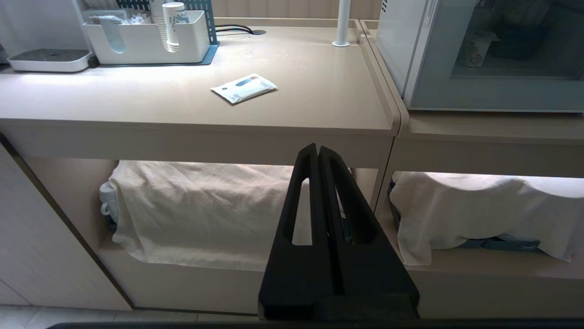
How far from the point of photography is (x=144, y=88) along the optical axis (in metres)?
0.693

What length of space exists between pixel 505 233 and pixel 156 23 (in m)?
1.173

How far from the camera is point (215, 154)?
62.0cm

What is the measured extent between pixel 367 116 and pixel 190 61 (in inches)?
19.92

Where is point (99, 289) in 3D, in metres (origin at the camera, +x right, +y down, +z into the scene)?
(-0.685, 0.425, 1.049)

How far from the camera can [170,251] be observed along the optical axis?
36.45 inches

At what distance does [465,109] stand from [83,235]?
1.069 m

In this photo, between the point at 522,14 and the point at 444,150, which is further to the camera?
the point at 522,14

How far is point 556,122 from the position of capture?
589 millimetres

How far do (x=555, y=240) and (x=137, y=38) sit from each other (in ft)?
4.150

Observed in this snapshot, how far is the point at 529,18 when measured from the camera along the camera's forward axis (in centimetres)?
64.8

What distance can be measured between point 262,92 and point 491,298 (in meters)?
0.982

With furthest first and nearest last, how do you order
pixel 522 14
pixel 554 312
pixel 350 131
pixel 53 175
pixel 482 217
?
pixel 554 312, pixel 482 217, pixel 53 175, pixel 522 14, pixel 350 131

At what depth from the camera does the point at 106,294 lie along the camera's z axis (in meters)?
1.071

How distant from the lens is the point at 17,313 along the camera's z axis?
1172mm

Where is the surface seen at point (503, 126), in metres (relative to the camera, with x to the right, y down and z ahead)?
(0.411, -0.083, 0.578)

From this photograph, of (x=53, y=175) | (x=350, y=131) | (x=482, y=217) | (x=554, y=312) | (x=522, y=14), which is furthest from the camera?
(x=554, y=312)

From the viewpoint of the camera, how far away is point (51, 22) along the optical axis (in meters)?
0.779

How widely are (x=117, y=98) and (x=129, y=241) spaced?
19.35 inches

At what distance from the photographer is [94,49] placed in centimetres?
77.0

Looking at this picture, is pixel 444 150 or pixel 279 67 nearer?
pixel 444 150

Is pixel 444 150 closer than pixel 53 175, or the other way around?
pixel 444 150

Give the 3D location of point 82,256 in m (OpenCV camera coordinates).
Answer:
(-0.660, 0.274, 0.927)
